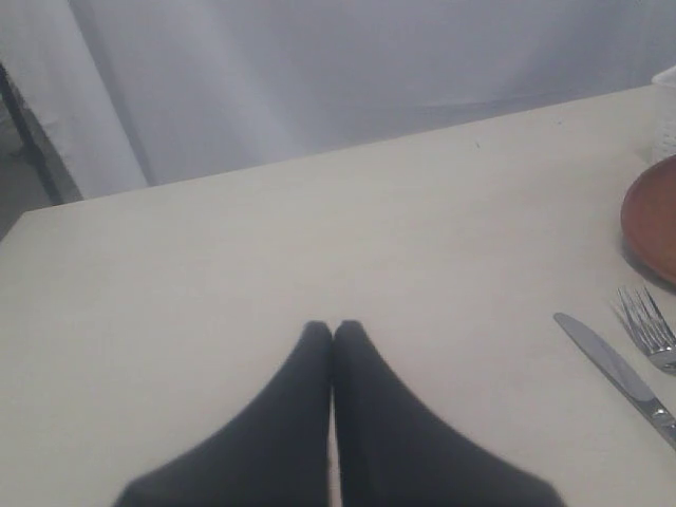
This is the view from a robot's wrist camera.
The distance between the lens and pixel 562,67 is 33 inches.
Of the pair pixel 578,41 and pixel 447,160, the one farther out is pixel 578,41.
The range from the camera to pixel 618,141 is 23 inches.
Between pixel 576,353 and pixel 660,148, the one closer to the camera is pixel 576,353.
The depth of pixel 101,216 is 25 inches.
